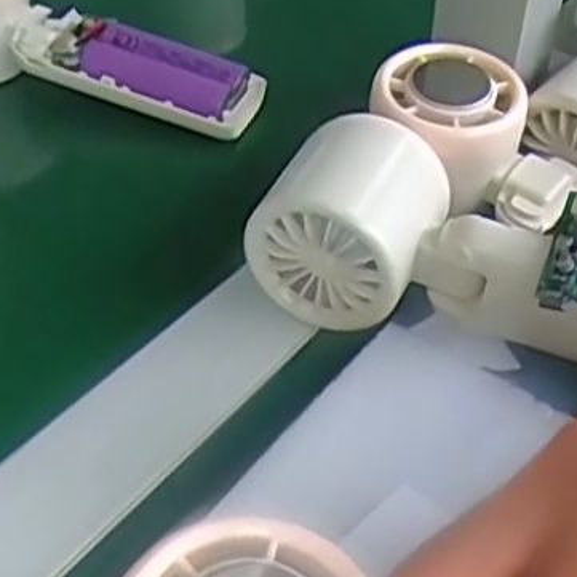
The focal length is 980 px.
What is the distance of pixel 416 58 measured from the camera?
0.361 m

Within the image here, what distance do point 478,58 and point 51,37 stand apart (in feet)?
0.621

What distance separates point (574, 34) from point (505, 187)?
0.191 m

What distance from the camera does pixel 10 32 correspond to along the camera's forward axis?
435 mm

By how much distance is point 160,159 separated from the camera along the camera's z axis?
1.442ft

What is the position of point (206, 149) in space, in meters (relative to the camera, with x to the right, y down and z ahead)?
(-0.035, -0.061, 0.429)

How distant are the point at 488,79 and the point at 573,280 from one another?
3.93 inches

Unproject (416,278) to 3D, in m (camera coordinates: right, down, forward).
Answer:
(0.043, -0.003, 0.329)

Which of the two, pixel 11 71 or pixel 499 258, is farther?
pixel 11 71

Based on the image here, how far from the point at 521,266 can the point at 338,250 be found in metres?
0.058

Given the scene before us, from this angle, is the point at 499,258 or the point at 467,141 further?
the point at 467,141

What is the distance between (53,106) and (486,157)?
207mm

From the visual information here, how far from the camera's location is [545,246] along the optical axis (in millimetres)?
301

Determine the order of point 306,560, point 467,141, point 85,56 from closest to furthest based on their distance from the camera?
point 306,560
point 467,141
point 85,56

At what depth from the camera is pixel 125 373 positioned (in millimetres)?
321

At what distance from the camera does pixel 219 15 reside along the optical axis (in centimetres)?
56.9

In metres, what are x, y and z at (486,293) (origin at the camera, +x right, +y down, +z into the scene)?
(0.064, 0.002, 0.313)

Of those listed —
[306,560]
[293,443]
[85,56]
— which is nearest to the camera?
[306,560]

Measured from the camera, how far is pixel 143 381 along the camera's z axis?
0.318 metres

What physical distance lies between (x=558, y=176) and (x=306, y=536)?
7.55 inches

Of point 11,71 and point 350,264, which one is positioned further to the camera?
point 11,71

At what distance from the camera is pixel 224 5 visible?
0.568 metres

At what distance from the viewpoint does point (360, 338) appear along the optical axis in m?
0.321
